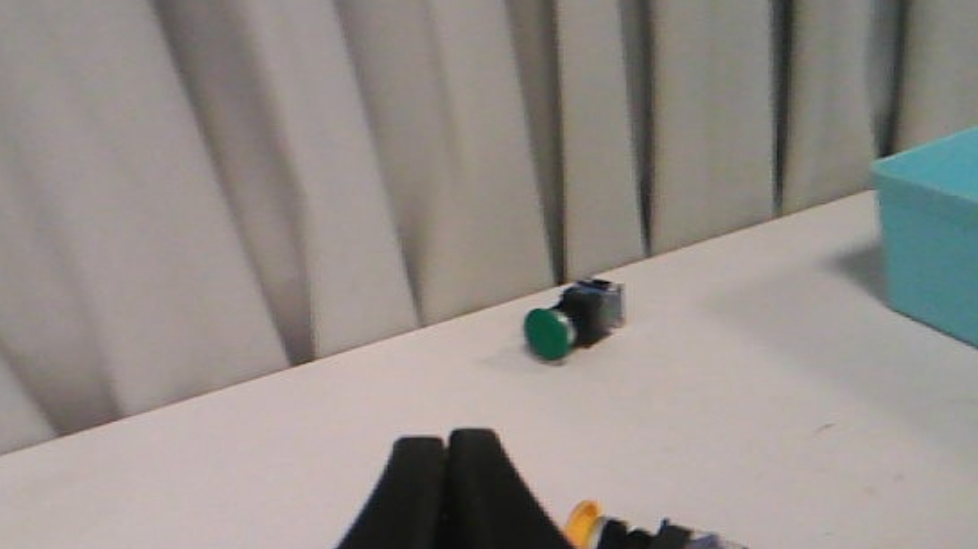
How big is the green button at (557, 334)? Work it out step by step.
Real size ≈ 3.4 cm
Edge pixels: (526, 334), (575, 334)
Size in the image = 575 − 526 = 49 px
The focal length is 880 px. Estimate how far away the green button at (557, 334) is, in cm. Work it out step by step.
Depth = focal length × real size ÷ size in the image = 880 × 3.4 ÷ 49 = 61.1 cm
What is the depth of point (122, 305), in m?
0.59
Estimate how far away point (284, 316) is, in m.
0.65
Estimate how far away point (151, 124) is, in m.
0.54
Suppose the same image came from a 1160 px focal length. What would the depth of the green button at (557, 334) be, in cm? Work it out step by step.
Depth = focal length × real size ÷ size in the image = 1160 × 3.4 ÷ 49 = 80.5 cm
